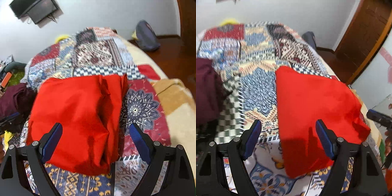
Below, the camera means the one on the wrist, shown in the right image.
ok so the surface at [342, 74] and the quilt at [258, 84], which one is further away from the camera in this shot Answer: the surface at [342, 74]
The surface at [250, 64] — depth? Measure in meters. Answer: roughly 0.266 meters
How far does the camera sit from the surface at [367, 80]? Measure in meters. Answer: roughly 0.890 meters
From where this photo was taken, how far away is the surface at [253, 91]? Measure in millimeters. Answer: roughly 228 millimeters
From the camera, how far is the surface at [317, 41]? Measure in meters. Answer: roughly 1.570 meters
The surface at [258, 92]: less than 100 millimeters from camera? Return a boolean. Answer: false
